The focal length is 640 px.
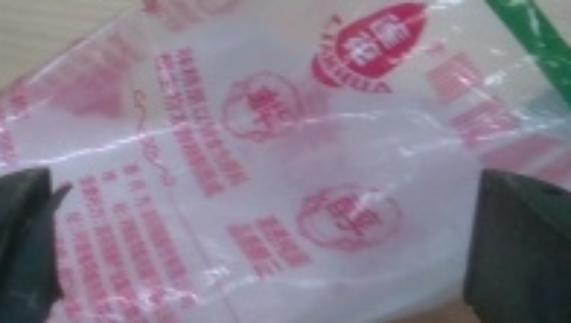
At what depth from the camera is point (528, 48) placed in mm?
145

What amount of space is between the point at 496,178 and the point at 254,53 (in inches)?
3.18

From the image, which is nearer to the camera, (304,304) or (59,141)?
(304,304)

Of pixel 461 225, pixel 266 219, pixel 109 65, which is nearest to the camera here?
pixel 461 225

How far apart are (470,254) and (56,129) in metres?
0.10

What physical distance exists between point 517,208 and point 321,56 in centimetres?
7.9

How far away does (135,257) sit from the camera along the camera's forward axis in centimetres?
12.8

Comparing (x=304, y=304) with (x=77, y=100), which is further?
(x=77, y=100)

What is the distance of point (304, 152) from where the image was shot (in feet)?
0.48

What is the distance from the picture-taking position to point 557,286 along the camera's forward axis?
81 mm

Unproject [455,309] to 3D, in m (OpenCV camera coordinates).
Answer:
(0.045, 0.040, 0.179)

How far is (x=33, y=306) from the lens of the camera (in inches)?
3.19

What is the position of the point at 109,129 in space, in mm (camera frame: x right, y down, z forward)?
(-43, -8, 151)

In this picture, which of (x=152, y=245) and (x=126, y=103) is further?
(x=126, y=103)

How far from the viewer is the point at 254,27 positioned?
16.2 cm

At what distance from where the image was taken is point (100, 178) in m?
0.14

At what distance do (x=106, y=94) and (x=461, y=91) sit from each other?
83 millimetres

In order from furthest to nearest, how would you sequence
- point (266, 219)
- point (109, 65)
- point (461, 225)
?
point (109, 65) → point (266, 219) → point (461, 225)

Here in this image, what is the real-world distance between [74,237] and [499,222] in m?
0.09

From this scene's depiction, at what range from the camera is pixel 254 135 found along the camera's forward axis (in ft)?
0.49

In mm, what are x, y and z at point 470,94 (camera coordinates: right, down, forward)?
(39, -14, 141)

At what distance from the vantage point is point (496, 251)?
0.09m
